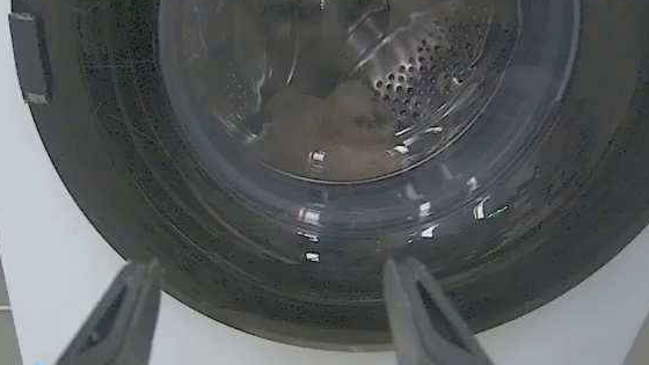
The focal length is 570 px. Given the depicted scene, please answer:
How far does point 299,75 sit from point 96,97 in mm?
160

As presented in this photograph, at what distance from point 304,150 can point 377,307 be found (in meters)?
0.15

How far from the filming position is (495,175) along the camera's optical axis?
477mm

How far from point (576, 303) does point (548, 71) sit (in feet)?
0.72

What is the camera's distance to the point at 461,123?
484mm

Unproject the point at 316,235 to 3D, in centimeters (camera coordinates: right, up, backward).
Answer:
(-0.7, -4.7, -48.9)

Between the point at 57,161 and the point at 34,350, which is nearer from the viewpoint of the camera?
the point at 57,161

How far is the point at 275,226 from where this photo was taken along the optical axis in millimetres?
486

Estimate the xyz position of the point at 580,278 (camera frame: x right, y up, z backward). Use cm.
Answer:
(20.3, -7.8, -45.8)

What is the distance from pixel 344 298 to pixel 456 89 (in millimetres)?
193

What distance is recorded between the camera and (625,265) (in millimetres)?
516

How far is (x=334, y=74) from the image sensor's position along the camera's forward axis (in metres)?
0.47

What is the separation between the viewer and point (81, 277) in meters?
0.51

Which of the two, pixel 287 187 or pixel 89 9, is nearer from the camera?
pixel 89 9

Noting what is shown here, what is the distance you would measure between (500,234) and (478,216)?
0.92 inches

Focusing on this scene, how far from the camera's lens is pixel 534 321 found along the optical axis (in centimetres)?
54.0

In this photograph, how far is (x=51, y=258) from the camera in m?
0.50

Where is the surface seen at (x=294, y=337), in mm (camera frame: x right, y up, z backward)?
(-26, -138, -486)

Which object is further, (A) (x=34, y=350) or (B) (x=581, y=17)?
(A) (x=34, y=350)

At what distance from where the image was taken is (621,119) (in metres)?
0.41

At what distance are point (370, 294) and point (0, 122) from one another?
0.33 metres
